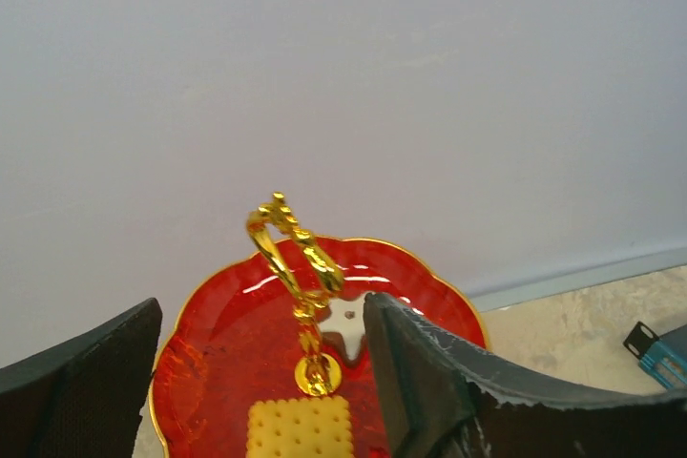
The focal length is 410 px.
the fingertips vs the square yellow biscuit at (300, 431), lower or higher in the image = higher
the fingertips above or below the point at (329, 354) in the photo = above
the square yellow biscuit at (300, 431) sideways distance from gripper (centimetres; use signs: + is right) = 1.2
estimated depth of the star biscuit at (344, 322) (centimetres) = 21.8
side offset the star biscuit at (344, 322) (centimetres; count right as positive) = 3.7
